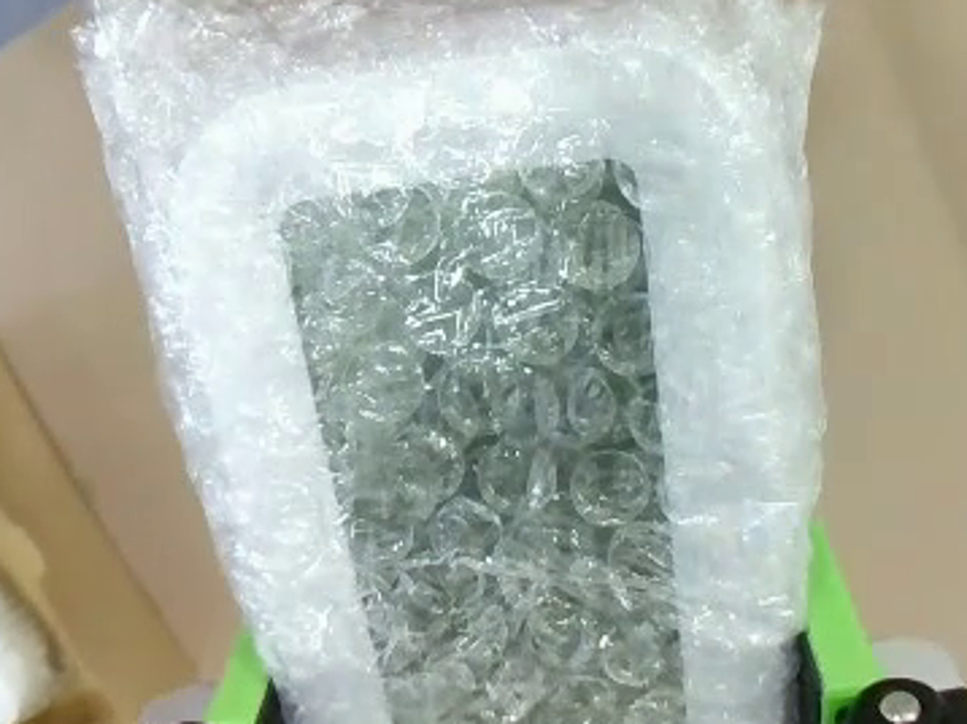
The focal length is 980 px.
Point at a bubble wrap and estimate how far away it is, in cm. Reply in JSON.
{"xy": [468, 233], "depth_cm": 10.1}
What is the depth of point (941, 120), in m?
0.461
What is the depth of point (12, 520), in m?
0.451
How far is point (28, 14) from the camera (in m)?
1.396
